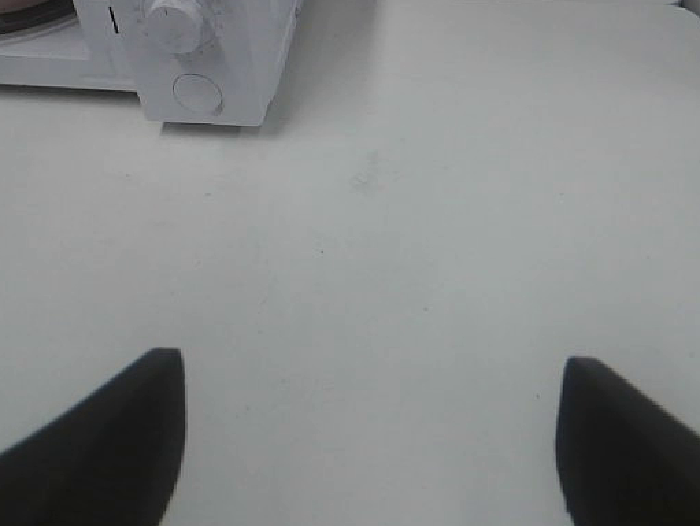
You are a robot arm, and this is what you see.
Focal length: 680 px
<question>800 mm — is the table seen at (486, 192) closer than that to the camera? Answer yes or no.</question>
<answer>yes</answer>
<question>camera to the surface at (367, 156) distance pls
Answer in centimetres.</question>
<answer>Looks like 52.3 cm.</answer>
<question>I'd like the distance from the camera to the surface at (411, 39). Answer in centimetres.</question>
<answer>It's roughly 62.6 cm from the lens.</answer>
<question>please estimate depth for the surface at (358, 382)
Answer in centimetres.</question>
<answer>About 39.9 cm from the camera.</answer>
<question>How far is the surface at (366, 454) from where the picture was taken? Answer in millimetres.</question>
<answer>Close to 372 mm.</answer>
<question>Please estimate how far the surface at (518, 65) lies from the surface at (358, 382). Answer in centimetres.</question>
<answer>About 34.6 cm apart.</answer>
